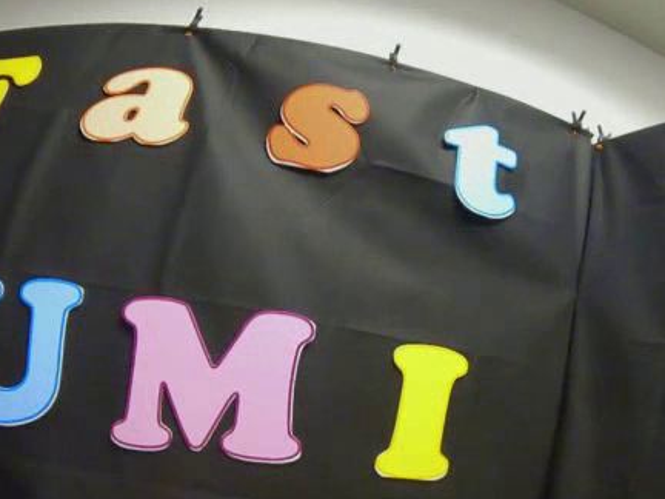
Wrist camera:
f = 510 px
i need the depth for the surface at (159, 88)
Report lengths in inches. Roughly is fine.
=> 40 in
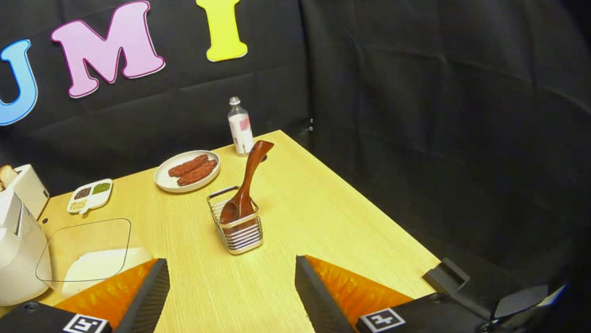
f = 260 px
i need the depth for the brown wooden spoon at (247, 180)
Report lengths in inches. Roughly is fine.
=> 18 in
